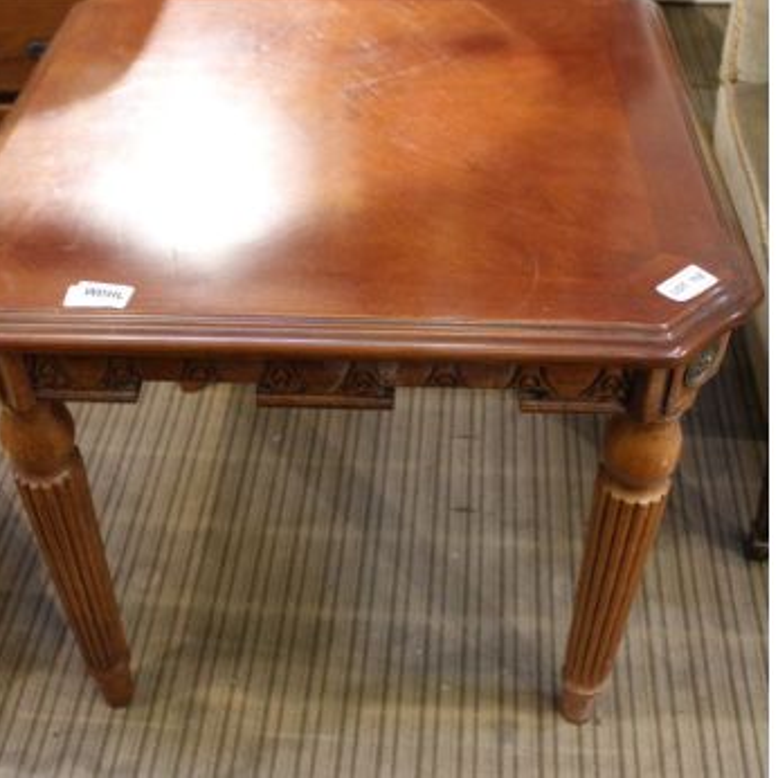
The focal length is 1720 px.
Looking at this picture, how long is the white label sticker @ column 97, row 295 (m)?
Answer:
0.05 metres
